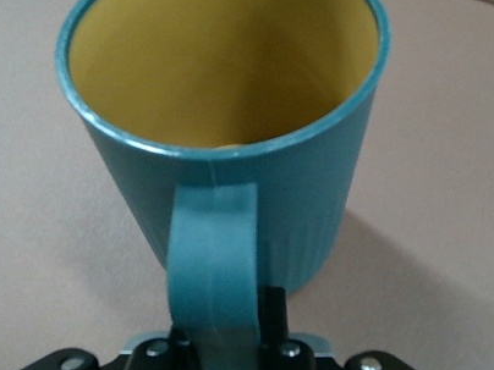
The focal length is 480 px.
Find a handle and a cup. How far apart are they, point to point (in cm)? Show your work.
Handle: pixel (213, 239), depth ≈ 9.5 cm
Cup: pixel (220, 64), depth ≈ 16.2 cm
Offset in the image plane ≈ 4.8 cm
Depth offset = 16.2 − 9.5 = 6.7 cm
Distance = √(offset in the image plane² + depth offset²) = √(4.8² + 6.7²) = 8.2 cm
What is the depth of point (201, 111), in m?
0.175
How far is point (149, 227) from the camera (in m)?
0.129
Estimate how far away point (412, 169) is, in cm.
21.4
